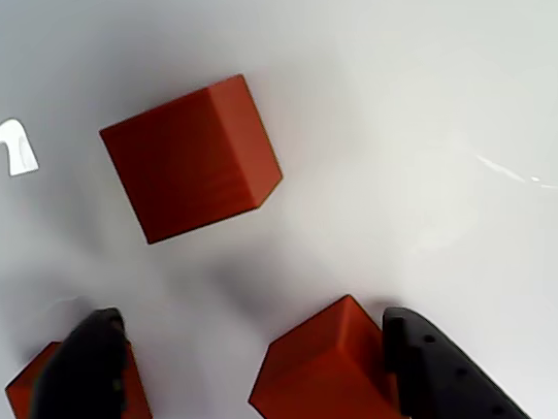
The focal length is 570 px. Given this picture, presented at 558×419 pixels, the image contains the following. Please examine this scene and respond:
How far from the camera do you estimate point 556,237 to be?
91 millimetres

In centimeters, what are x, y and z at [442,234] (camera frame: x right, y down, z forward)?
(2.8, 0.4, 9.6)

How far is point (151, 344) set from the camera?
0.116m

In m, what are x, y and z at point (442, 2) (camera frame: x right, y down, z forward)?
(0.027, -0.034, 0.084)

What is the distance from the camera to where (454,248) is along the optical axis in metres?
0.096

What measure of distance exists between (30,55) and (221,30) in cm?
4.4

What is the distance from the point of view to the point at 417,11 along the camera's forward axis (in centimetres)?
8.6

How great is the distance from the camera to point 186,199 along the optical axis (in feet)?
0.289

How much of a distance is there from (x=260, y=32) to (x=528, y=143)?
0.050 m

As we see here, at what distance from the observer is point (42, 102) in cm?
10.6

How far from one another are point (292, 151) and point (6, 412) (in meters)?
0.117

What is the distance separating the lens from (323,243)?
10.1cm

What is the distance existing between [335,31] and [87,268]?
0.070m

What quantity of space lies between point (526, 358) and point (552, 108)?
0.159 feet

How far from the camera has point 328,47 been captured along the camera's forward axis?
9.1 cm

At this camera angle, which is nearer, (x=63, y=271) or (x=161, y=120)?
(x=161, y=120)

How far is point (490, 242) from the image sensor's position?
9.4 cm

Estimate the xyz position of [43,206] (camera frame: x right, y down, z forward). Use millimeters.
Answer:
(-51, -1, 113)

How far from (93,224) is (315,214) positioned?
1.81 inches

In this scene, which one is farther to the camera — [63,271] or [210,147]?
[63,271]
